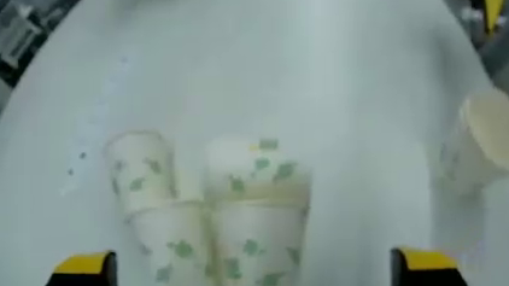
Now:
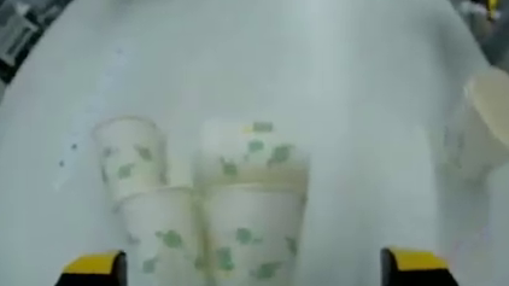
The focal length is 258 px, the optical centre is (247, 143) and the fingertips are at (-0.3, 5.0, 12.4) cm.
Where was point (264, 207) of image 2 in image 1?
[269, 221]
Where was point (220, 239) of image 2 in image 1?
[228, 250]
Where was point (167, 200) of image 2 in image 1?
[177, 213]
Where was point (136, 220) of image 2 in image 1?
[149, 232]
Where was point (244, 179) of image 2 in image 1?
[251, 195]
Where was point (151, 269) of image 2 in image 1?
[164, 278]
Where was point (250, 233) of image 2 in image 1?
[256, 245]
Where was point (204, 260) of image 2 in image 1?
[213, 267]
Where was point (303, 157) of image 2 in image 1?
[306, 172]
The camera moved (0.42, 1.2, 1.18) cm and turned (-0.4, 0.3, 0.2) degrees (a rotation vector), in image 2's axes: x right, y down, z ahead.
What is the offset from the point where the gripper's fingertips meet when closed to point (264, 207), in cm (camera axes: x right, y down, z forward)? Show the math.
Same point in image 1: (269, 221)
Lens distortion: too large to triangulate
Depth by eye ≈ 16.0 cm
Right of the camera = (x − centre x) × depth / focal length = (264 − 247) × 16.0 / 258 = 1.1 cm
Down from the camera = (y − centre y) × depth / focal length = (207 − 143) × 16.0 / 258 = 4.0 cm
Offset = (right, down, depth) − fingertips = (1.1, 4.0, 16.0) − (-0.3, 5.0, 12.4) = (1.4, -1.0, 3.6) cm
Between the fingers? no
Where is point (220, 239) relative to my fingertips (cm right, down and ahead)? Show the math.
Same point in image 1: (228, 250)
Lens distortion: small
Without the rotation = (228, 250) rotated by (0.4, -0.3, -0.2) degrees = (227, 248)
Disparity in y = 248 − 239 = 9 px, too small to triangulate
Depth by eye ≈ 16.1 cm
Right of the camera ≈ -1.8 cm
Down from the camera ≈ 6.3 cm
Offset = (right, down, depth) − fingertips = (-1.8, 6.3, 16.1) − (-0.3, 5.0, 12.4) = (-1.5, 1.3, 3.7) cm
Between the fingers? no
